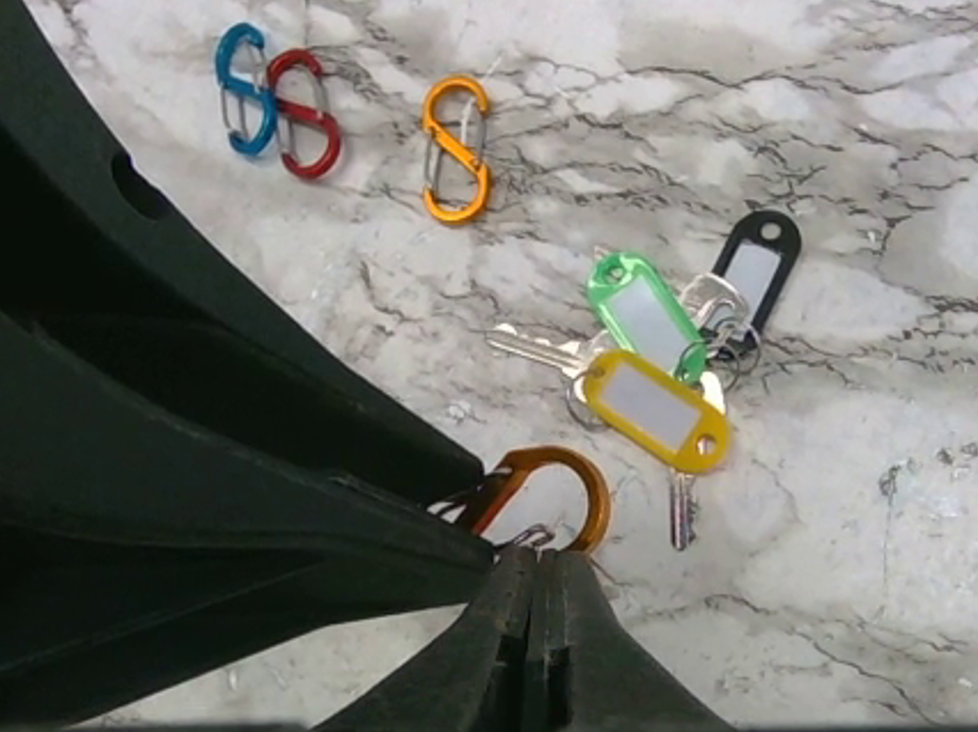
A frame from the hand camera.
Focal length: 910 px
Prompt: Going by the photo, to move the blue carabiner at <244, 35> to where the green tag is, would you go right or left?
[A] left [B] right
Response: [B] right

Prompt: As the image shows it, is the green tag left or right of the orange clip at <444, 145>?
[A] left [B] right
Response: [B] right

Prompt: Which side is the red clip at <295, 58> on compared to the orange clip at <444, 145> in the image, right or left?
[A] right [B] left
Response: [B] left

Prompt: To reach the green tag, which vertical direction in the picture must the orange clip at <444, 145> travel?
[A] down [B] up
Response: [A] down

